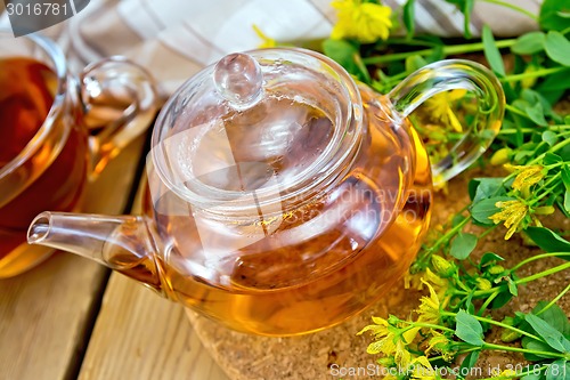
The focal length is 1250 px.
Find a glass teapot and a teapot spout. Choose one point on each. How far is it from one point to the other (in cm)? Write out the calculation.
Glass teapot: pixel (282, 192), depth: about 44.7 cm
Teapot spout: pixel (103, 242), depth: about 48.9 cm
Difference across the image: about 7.3 cm
Depth difference = 48.9 - 44.7 = 4.2 cm
Distance = sqrt(difference across the image^2 + depth difference^2) = sqrt(7.3^2 + 4.2^2) = 8.4 cm
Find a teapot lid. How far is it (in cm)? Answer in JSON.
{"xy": [258, 128], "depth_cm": 45.7}
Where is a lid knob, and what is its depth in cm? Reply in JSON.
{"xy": [238, 80], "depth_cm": 45.1}
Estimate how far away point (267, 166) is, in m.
0.453
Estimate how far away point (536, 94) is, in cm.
54.1
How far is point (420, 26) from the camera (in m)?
0.586
